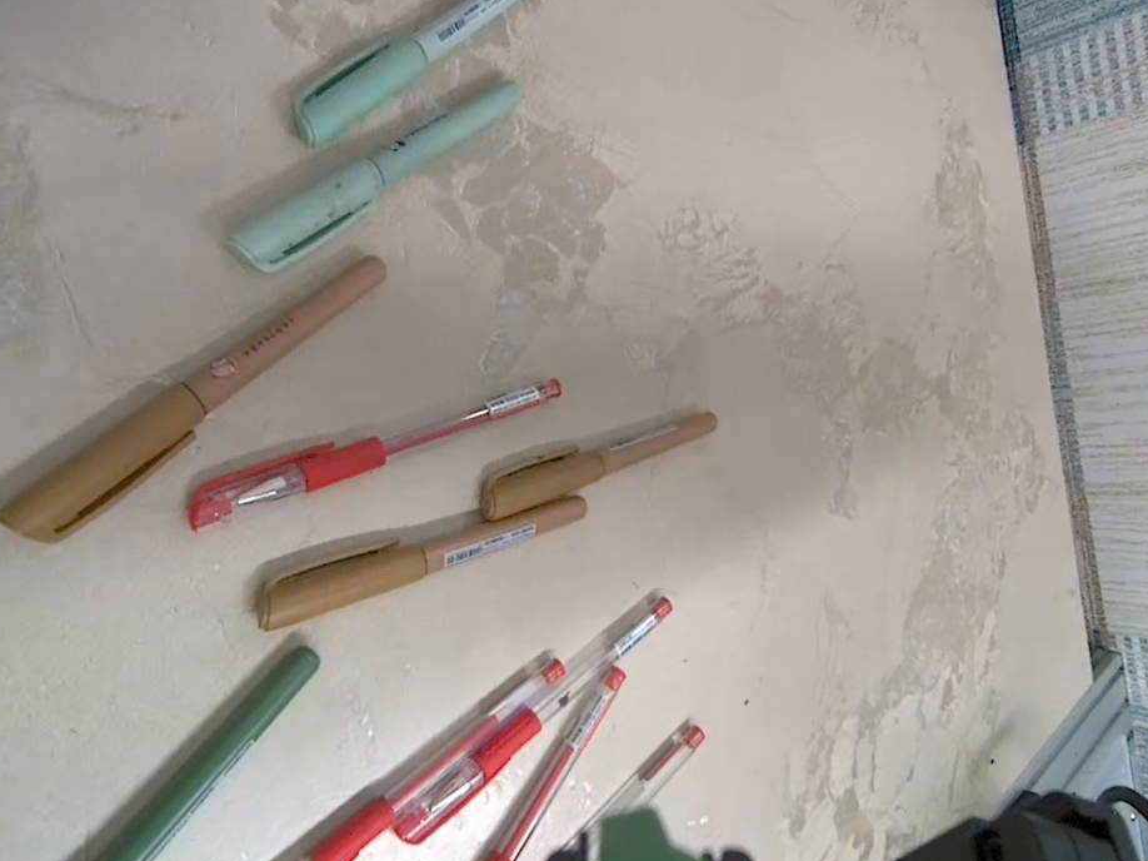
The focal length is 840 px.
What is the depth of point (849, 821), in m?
0.49
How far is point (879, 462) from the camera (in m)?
0.54
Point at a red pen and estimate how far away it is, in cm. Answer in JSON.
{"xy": [313, 469], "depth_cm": 28.8}
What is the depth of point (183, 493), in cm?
27.0
